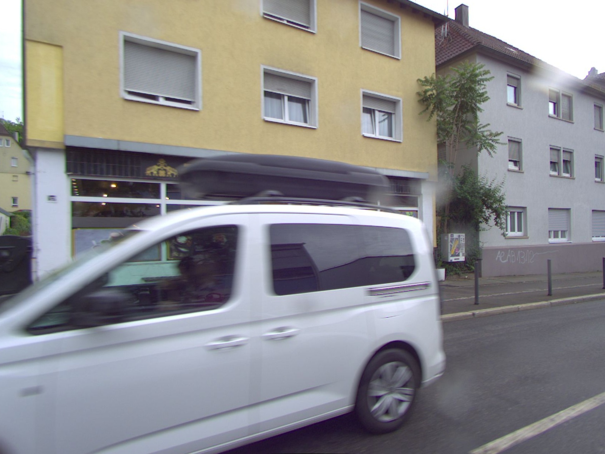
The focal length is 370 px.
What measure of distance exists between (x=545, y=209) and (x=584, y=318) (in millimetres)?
13431

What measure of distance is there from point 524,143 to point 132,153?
16752mm

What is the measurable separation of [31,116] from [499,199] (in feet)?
46.5

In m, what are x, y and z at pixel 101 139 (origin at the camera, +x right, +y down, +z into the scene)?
(-4.41, -1.84, 8.32)

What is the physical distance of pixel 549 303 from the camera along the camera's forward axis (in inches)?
332

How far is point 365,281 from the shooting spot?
292cm

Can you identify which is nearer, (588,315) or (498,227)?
(588,315)

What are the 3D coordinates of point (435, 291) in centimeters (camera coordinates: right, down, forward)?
(118, 55, 328)

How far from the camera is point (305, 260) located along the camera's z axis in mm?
2682

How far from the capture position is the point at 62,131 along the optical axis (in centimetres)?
811

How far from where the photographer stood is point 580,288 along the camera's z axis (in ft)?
33.2

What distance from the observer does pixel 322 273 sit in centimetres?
270

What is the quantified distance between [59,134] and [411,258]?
26.8 ft

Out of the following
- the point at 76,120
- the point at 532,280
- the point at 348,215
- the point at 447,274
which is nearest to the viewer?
the point at 348,215

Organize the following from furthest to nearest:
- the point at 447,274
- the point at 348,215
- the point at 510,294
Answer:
the point at 510,294
the point at 447,274
the point at 348,215

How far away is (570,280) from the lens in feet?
42.2

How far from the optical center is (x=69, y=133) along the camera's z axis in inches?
316

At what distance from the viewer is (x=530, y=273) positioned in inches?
620

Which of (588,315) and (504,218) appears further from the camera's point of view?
(504,218)

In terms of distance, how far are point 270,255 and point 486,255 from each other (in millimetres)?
14871

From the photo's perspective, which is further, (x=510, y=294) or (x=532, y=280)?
(x=532, y=280)

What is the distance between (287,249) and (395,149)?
10807 mm

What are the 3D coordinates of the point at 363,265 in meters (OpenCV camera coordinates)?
(0.48, 0.30, 2.94)
